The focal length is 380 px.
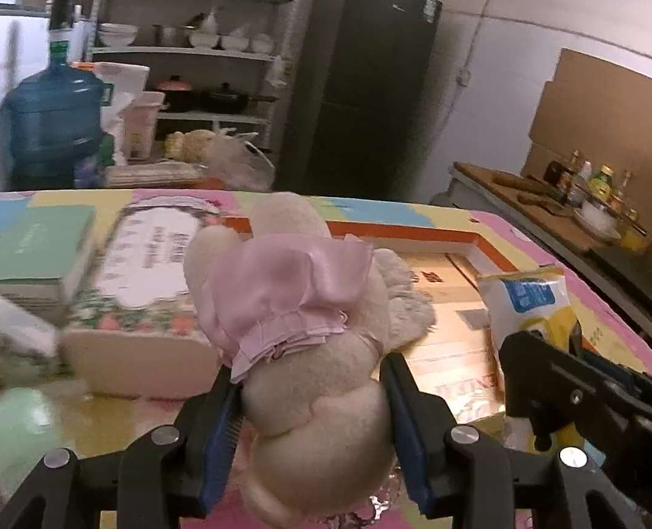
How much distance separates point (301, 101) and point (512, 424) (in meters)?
2.05

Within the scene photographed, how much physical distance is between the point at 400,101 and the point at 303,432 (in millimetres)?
2045

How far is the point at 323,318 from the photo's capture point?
0.328 ft

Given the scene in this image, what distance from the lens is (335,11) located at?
1.56 metres

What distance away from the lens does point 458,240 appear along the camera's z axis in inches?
16.43

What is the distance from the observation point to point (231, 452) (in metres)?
0.09

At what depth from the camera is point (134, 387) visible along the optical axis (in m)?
0.18

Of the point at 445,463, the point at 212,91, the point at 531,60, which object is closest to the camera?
the point at 445,463

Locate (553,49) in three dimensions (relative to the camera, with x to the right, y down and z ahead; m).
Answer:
(1.040, -0.977, 1.268)

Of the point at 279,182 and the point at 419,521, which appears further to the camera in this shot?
the point at 279,182

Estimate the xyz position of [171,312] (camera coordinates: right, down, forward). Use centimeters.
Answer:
(-7.6, 2.4, 17.4)

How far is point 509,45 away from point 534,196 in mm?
948

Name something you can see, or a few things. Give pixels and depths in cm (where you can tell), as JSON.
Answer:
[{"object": "fridge", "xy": [370, 82], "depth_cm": 175.9}, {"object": "green book", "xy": [38, 248], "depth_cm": 17.1}, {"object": "floral tissue box", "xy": [142, 291], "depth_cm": 17.8}, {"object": "pink dress", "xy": [302, 328], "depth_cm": 9.6}, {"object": "water jug", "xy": [51, 125]}]

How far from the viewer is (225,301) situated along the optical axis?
10.4cm

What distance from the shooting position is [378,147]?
2.00m

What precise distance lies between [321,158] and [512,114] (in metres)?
1.01

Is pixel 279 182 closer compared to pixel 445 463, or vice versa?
pixel 445 463

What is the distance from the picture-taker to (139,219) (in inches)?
9.34
